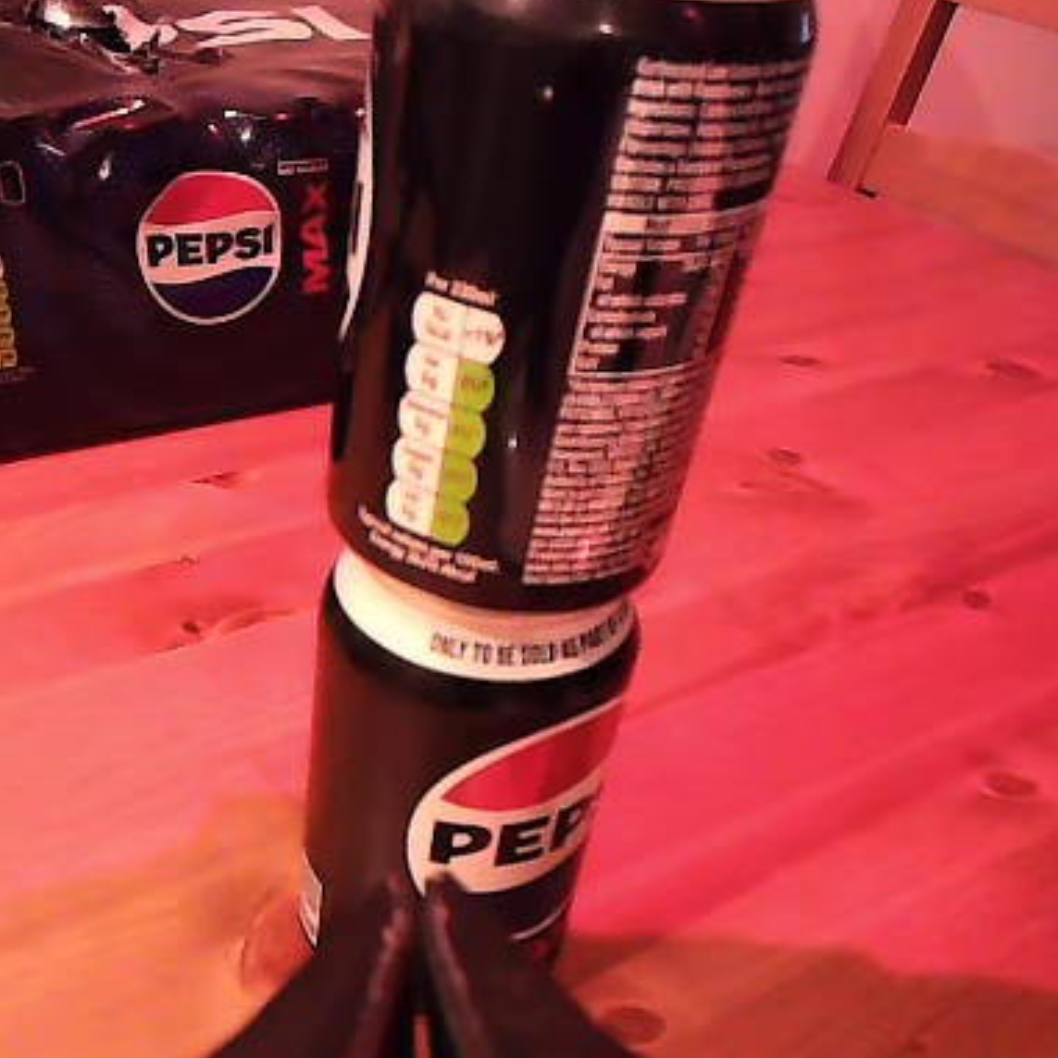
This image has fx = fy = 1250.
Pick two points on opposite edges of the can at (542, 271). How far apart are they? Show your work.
Real span ≈ 5.9 cm
Edge pixels: (354, 248), (737, 295)
Apparent span = sqrt((737 - 354)^2 + (295 - 248)^2) = 386 px
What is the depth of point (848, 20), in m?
0.98
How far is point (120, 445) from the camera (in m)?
0.50
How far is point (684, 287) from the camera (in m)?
0.18
